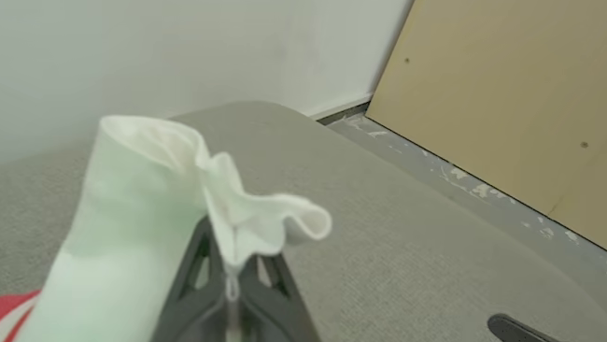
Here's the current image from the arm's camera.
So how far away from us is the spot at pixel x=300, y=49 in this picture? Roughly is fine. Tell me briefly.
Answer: Along the camera's viewing axis, the spot at pixel x=300, y=49 is 1.04m out.
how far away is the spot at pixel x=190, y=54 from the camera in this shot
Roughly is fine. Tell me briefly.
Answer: Relative to the camera, the spot at pixel x=190, y=54 sits at a depth of 0.76m.
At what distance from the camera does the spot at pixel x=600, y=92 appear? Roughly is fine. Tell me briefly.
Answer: The estimated depth of the spot at pixel x=600, y=92 from the camera is 1.15m.
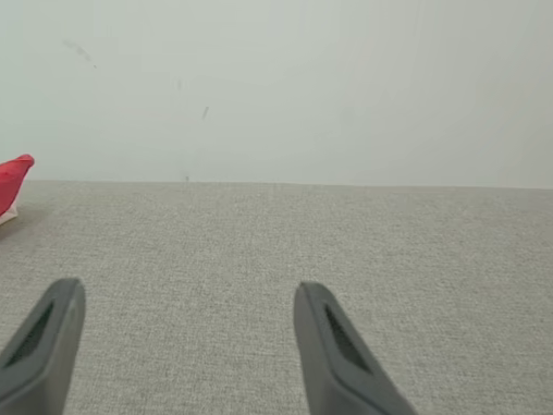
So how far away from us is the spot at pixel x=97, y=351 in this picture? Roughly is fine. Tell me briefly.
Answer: Along the camera's viewing axis, the spot at pixel x=97, y=351 is 0.25m out.
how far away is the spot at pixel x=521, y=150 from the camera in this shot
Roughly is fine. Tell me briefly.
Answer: Relative to the camera, the spot at pixel x=521, y=150 sits at a depth of 0.72m.
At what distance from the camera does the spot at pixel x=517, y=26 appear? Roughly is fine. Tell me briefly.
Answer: The estimated depth of the spot at pixel x=517, y=26 from the camera is 0.65m.
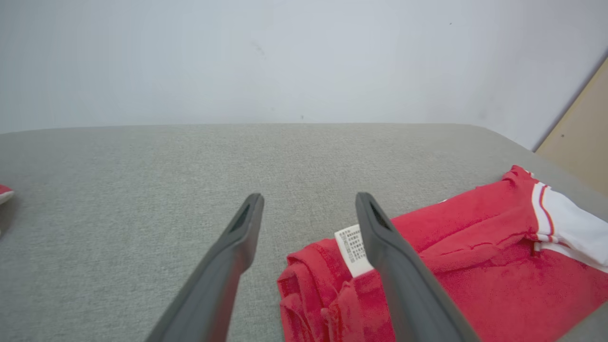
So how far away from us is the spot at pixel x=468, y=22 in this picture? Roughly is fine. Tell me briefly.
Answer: Along the camera's viewing axis, the spot at pixel x=468, y=22 is 0.66m out.
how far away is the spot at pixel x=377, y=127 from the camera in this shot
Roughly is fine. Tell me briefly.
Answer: Relative to the camera, the spot at pixel x=377, y=127 sits at a depth of 0.43m.
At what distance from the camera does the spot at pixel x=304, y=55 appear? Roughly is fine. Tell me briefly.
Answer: The estimated depth of the spot at pixel x=304, y=55 from the camera is 0.59m.
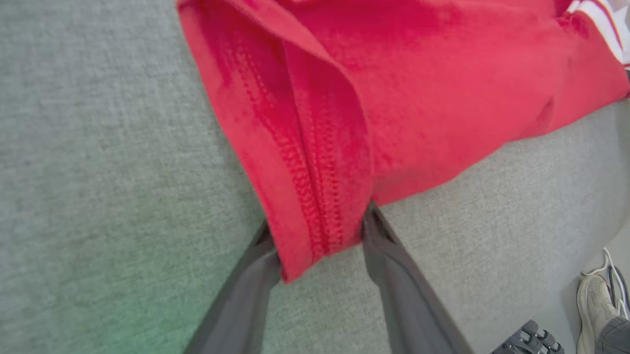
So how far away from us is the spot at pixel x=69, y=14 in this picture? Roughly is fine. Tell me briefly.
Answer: Along the camera's viewing axis, the spot at pixel x=69, y=14 is 0.07m out.
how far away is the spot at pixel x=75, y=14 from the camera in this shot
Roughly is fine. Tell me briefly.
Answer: Relative to the camera, the spot at pixel x=75, y=14 sits at a depth of 0.07m.
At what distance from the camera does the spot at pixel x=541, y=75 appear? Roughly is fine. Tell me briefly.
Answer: The estimated depth of the spot at pixel x=541, y=75 from the camera is 0.15m.
